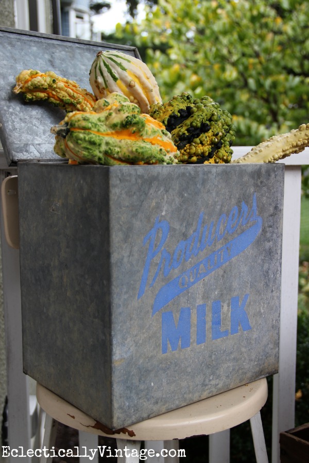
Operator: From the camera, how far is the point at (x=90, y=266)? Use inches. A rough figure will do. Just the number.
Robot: 38
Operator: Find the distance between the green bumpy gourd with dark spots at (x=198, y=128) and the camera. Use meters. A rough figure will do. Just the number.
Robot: 1.10
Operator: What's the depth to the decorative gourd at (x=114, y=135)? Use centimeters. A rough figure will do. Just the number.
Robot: 97
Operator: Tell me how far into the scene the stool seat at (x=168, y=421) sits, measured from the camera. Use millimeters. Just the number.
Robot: 1008
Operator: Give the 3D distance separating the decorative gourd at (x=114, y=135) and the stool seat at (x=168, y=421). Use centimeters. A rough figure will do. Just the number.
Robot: 39
